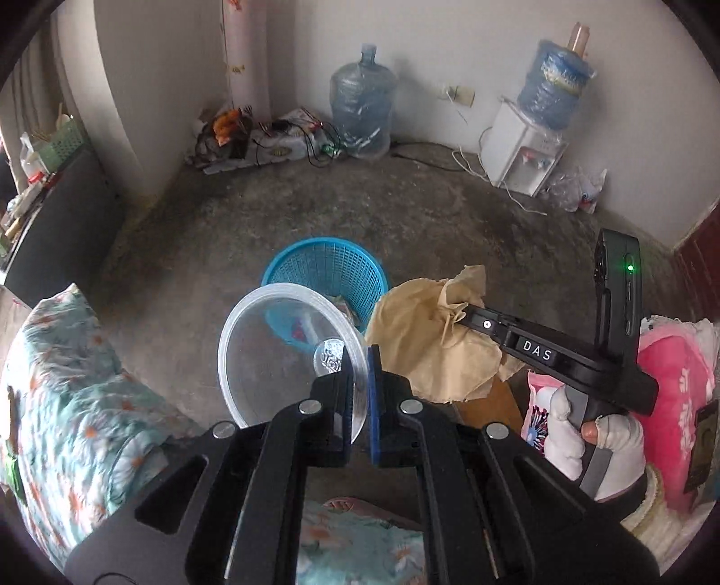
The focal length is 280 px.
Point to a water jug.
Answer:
(362, 99)

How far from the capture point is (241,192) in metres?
0.962

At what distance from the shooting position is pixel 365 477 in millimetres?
554

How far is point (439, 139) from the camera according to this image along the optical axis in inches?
48.47

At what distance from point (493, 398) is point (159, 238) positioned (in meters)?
1.160

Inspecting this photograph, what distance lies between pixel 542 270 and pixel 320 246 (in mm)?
859

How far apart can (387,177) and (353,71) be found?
46.8 centimetres

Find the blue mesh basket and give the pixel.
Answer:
(324, 266)

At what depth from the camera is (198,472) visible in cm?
5.0

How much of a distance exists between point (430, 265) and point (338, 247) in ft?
1.212

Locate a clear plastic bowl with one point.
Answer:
[279, 351]

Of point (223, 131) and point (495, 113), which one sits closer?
point (223, 131)

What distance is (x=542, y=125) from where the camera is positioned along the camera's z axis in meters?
0.816

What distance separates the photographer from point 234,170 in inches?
40.32

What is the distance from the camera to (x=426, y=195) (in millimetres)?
1039

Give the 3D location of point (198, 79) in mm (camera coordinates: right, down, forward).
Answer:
(-790, -1002, 869)

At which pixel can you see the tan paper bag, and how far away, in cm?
[428,347], 23.6 cm

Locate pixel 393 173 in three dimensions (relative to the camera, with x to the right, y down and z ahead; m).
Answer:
(0.133, -0.479, 1.090)

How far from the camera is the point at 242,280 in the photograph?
2.555 feet

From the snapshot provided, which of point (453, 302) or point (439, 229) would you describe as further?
point (439, 229)

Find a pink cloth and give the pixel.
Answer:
(675, 396)

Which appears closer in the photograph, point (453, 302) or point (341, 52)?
point (453, 302)

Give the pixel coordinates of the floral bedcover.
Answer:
(68, 396)
